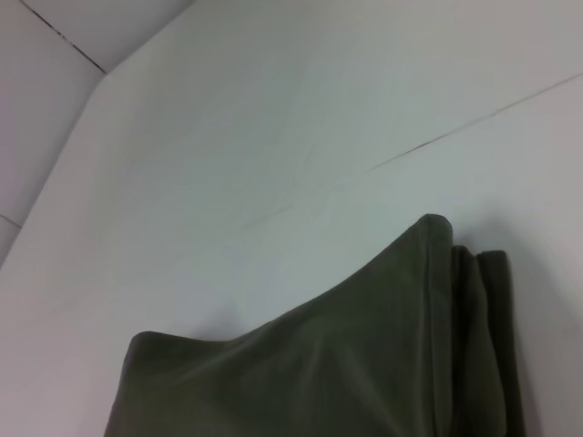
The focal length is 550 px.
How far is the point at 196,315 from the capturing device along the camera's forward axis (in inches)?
16.17

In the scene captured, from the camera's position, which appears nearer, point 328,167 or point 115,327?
point 328,167

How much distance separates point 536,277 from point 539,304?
1.4 centimetres

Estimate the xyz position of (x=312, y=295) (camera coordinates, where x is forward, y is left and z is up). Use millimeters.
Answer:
(338, -10, -46)

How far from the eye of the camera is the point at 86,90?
1.09 m

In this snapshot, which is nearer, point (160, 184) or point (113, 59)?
point (160, 184)

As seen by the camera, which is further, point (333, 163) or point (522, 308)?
point (333, 163)

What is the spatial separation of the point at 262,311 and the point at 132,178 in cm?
38.6

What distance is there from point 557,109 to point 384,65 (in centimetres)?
17.2

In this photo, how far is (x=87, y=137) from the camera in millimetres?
950

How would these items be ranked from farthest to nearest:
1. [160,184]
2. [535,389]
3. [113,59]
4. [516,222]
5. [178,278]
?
1. [113,59]
2. [160,184]
3. [178,278]
4. [516,222]
5. [535,389]

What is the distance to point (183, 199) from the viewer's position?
548 millimetres

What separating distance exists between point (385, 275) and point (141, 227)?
352mm

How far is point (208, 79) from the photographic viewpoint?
0.71 meters

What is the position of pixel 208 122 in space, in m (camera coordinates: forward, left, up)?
(0.621, 0.099, 0.111)

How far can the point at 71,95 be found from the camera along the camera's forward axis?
1064 millimetres

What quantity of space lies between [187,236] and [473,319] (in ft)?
1.00

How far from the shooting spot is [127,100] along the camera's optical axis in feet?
3.00

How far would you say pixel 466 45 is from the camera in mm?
383

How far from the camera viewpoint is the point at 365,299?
0.29 meters

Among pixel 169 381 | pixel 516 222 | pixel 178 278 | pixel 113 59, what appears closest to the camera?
pixel 516 222

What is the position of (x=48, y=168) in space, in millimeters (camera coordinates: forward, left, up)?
(990, 440, 93)

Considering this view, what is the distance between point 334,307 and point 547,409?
0.406 feet
